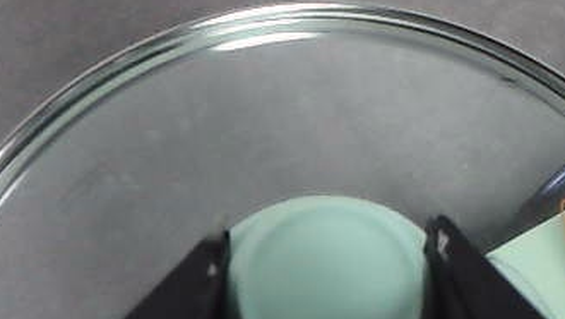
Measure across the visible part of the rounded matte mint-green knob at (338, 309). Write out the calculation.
True size ≈ 2.6 cm
Endpoints: (228, 309), (427, 309)
Apparent size = 427 - 228 = 199 px
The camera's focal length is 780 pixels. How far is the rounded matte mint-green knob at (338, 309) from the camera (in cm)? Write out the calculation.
Depth = focal length · true size / apparent size = 780 · 2.6 / 199 = 10.2 cm
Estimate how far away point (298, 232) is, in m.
0.108
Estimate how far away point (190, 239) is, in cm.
15.9
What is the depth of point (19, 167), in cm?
15.2
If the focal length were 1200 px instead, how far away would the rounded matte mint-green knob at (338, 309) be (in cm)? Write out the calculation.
Depth = focal length · true size / apparent size = 1200 · 2.6 / 199 = 15.7 cm
